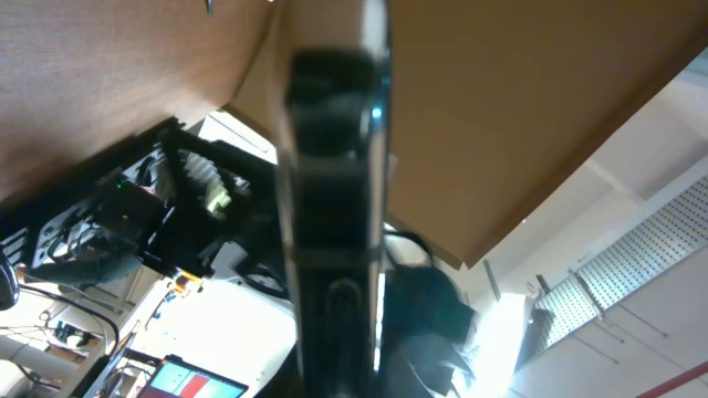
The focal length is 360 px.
From this vantage point, how far off is the spot at (27, 240)? Answer: 34.2 centimetres.
The spot at (677, 166) further away than the spot at (565, 118)? True or false? Answer: True.
Estimate how far the spot at (590, 233) lies from the spot at (589, 240) in the physical scene. Answer: 7.2 centimetres.
What depth does the camera see the spot at (590, 233) at? Answer: 270.7 centimetres.
Depth to the spot at (133, 113), please. Answer: 42.6 centimetres.
